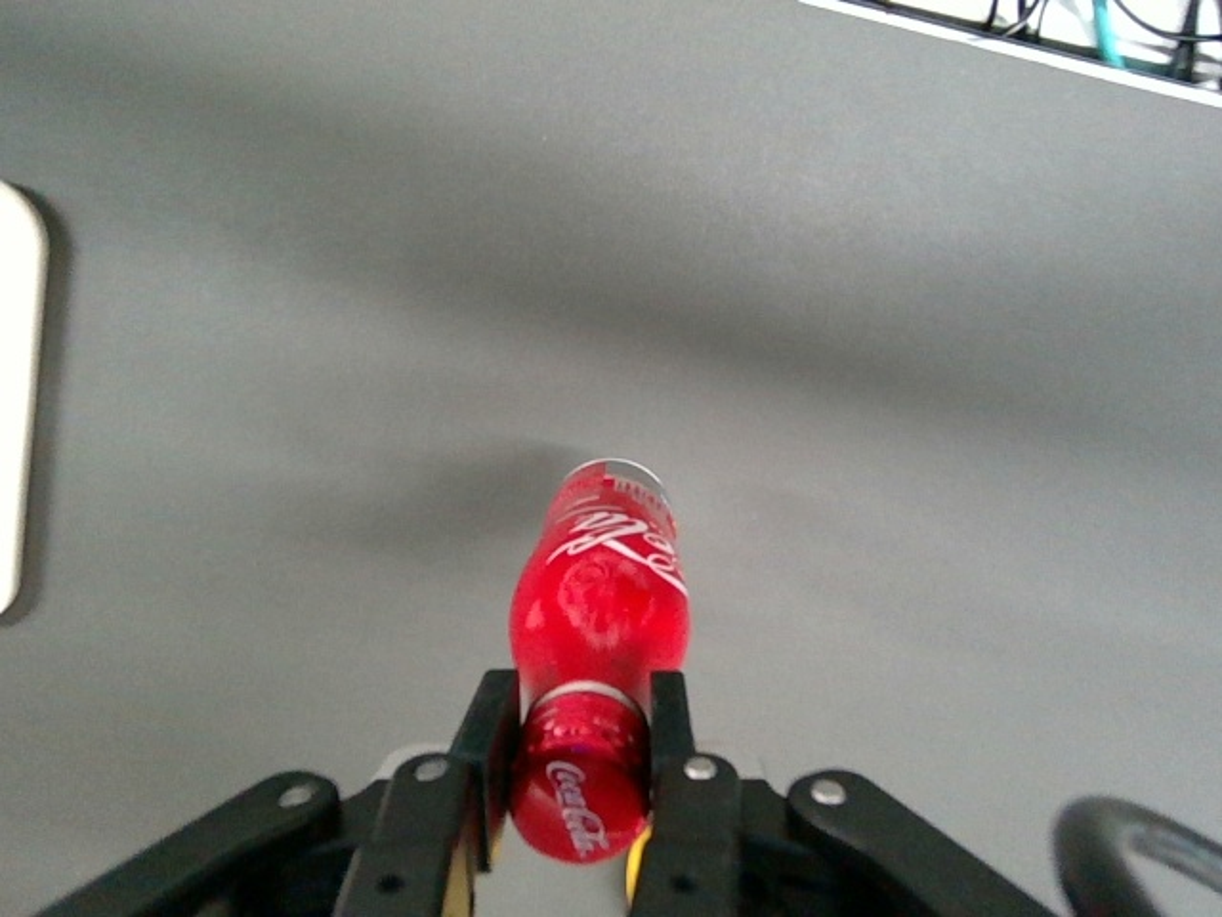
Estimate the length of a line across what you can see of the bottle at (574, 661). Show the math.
True span ~ 4.1 cm
Opposite edges: (514, 661), (682, 661)
Apparent span = 682 - 514 = 168 px
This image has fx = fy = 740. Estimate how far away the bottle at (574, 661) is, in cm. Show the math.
Depth = focal length * true span / apparent span = 740 * 4.1 / 168 = 18.1 cm
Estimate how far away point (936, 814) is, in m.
0.470
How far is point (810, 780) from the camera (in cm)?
10.5
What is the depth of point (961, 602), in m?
0.444
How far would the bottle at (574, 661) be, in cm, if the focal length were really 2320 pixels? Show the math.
Depth = focal length * true span / apparent span = 2320 * 4.1 / 168 = 56.6 cm
